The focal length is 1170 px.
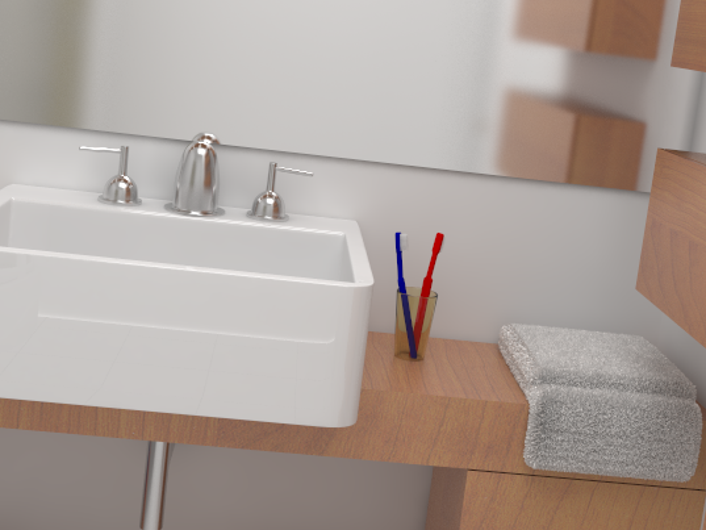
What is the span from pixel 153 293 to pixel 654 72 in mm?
1081

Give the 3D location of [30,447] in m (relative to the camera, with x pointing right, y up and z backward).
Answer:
(-0.63, -0.35, -2.32)

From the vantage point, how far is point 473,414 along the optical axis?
6.45 feet

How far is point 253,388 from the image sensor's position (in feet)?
5.71

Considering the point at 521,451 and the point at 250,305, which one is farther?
the point at 521,451

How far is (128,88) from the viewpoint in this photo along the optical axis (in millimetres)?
2165

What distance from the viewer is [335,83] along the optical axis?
2.18m

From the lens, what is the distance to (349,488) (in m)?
2.37

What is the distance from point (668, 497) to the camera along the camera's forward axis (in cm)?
202

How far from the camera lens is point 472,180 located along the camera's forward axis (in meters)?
2.24

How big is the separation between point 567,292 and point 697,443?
1.45ft

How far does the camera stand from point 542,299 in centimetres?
230

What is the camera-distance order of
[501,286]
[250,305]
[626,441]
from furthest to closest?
[501,286] → [626,441] → [250,305]

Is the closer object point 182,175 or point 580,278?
point 182,175

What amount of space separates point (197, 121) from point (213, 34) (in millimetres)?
165

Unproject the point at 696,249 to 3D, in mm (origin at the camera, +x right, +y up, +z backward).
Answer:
(508, 23, -1714)

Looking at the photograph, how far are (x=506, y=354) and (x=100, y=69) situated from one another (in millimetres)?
925

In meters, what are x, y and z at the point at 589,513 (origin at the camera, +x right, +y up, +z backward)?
(0.41, -0.42, -2.02)

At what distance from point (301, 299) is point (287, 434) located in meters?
0.34

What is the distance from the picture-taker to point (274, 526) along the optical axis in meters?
2.38

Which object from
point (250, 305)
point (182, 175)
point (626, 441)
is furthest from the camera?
point (182, 175)

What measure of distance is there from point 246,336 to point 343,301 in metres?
0.15

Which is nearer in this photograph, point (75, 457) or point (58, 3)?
point (58, 3)
